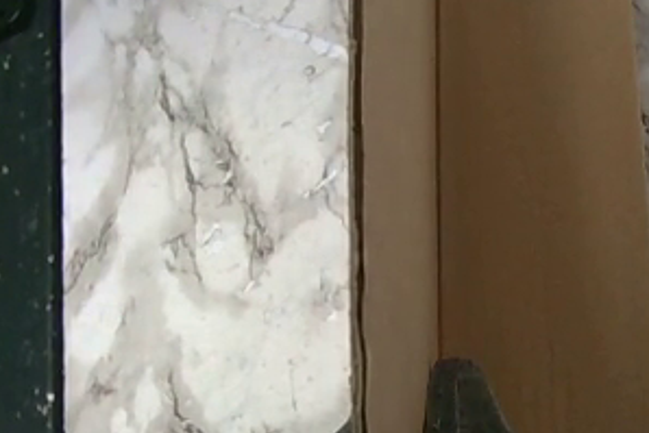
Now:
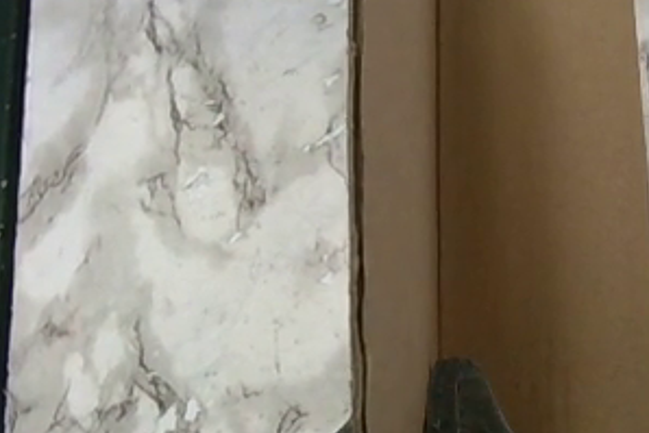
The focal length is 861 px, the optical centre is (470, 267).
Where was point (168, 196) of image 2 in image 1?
[189, 254]
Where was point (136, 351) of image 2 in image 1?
[170, 401]
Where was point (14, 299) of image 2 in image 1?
[65, 364]
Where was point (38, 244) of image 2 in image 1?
[82, 311]
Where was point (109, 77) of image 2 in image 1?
[132, 149]
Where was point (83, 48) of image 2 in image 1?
[108, 126]
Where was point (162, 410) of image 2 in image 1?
out of view
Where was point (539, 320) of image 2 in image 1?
moved
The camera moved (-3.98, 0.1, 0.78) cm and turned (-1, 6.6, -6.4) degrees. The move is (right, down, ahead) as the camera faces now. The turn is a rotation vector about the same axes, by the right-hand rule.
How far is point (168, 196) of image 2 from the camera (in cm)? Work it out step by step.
Same point in image 1: (189, 254)
Lens distortion: small
With the camera's turn undone = (189, 254) rotated by (1, -6.6, 6.4) degrees = (79, 200)
Shift in x = 79 - 168 = -89 px
Pixels from centre = 79 - 470 = -391 px
Depth = (focal length * move right - pixels from centre * move ahead) / shift = (861 * (-3.98) - (-391) * 0.78) / (-89) = (-3426.78 - (-304.98)) / (-89) = -3121.8 / (-89) = 35.1 cm
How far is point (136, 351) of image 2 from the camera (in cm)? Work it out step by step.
Same point in image 1: (170, 401)
Lens distortion: small
With the camera's turn undone = (170, 401) rotated by (1, -6.6, 6.4) degrees = (41, 350)
Shift in x = 41 - 136 = -95 px
Pixels from centre = 41 - 470 = -429 px
Depth = (focal length * move right - pixels from centre * move ahead) / shift = (861 * (-3.98) - (-429) * 0.78) / (-95) = (-3426.78 - (-334.62)) / (-95) = -3092.16 / (-95) = 32.5 cm
